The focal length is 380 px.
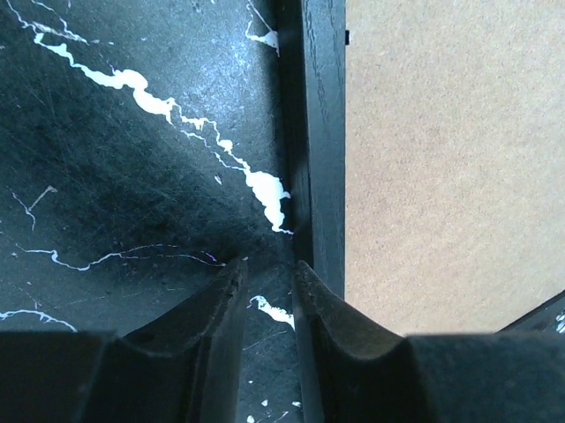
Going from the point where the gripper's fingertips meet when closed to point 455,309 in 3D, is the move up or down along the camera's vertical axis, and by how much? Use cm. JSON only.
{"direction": "down", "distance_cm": 4.2}

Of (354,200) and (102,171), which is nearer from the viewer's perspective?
(102,171)

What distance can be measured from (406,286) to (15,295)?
17.1 cm

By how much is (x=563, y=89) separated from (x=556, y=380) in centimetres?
20.7

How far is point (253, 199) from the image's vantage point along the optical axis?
5.49 inches

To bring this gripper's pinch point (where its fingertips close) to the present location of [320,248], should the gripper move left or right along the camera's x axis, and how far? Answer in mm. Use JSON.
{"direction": "right", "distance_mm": 21}

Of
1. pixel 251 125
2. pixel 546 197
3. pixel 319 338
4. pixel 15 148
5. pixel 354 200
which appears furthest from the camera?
pixel 546 197

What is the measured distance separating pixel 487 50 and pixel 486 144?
44 mm

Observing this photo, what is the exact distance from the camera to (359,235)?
0.541 ft

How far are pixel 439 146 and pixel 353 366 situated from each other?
0.457ft

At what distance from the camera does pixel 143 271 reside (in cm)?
13.0

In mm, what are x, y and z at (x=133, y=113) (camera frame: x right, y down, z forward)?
(-42, -28, 107)

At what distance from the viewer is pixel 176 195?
12.4 cm

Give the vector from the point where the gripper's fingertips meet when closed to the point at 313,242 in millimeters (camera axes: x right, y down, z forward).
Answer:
(18, -7, -1)

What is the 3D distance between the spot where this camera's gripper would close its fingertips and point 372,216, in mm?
49

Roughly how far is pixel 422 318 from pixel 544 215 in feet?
0.333

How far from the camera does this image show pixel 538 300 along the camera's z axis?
302 mm

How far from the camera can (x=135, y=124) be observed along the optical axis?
0.108 m

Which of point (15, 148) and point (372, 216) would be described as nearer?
point (15, 148)

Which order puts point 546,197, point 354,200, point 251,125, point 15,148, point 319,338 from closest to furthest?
point 319,338 < point 15,148 < point 251,125 < point 354,200 < point 546,197

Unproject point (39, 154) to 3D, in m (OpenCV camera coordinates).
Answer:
(-0.065, -0.015, 0.100)

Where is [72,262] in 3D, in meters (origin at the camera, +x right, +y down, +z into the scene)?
(-0.065, 0.016, 0.117)

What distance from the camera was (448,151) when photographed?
0.547 feet

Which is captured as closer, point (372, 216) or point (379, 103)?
point (379, 103)

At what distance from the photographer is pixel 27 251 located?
0.356 feet

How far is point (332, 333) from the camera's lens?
0.238 ft

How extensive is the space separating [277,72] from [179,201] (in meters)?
0.052
